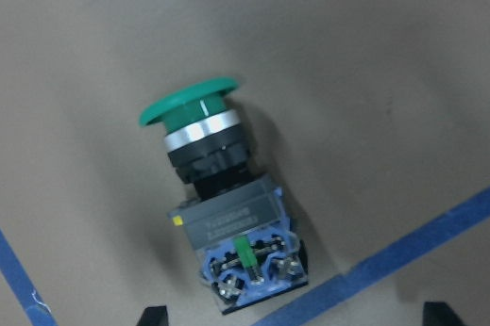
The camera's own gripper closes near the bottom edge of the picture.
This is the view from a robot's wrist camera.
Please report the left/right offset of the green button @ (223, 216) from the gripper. left by 2.5 centimetres
